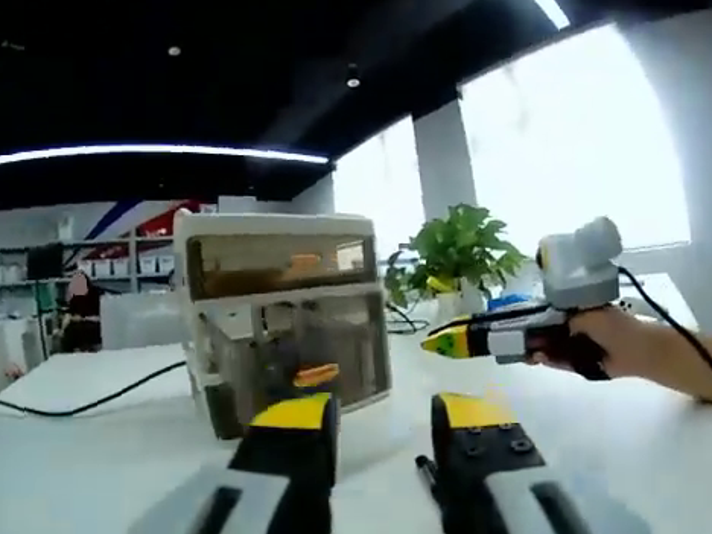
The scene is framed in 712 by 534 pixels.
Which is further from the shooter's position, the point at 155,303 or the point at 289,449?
the point at 155,303

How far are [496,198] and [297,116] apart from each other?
231.6 centimetres

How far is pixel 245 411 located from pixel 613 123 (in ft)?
8.227

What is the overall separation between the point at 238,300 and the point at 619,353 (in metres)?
0.343

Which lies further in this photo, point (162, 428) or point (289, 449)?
point (162, 428)

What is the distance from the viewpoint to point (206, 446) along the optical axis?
261 millimetres

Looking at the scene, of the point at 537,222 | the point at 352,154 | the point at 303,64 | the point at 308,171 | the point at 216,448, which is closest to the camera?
the point at 216,448

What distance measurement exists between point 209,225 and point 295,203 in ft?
18.196

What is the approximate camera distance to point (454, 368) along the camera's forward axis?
1.526ft

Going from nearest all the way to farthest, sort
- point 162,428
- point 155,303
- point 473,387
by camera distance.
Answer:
1. point 162,428
2. point 473,387
3. point 155,303

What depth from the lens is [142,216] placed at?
14.191 ft

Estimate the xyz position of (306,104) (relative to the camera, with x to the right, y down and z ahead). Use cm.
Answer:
(-54.2, -171.8, 305.9)

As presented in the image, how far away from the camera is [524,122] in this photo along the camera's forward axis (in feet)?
6.905

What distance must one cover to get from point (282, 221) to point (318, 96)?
10.234ft

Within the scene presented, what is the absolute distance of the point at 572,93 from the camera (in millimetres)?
1699

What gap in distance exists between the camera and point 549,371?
1.195 ft

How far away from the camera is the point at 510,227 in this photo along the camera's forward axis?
2.372 meters

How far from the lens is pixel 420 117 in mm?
2998

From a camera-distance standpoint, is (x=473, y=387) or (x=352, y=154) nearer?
(x=473, y=387)

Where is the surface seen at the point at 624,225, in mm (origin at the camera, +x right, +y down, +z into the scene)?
(1806, -276, 1589)

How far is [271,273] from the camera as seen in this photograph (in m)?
0.314

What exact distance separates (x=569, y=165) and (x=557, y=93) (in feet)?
1.891

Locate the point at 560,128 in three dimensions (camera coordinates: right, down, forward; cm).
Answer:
(150.6, -103.3, 186.2)
